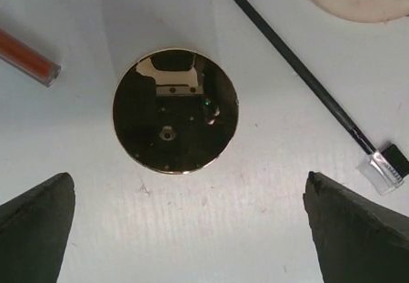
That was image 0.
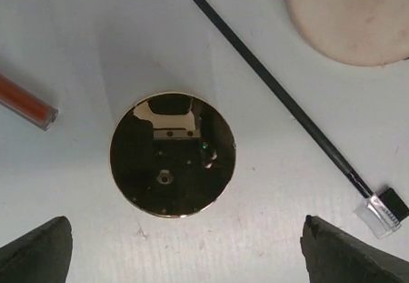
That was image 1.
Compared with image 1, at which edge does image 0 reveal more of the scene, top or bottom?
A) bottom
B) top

A

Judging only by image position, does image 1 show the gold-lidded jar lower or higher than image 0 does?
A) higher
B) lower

B

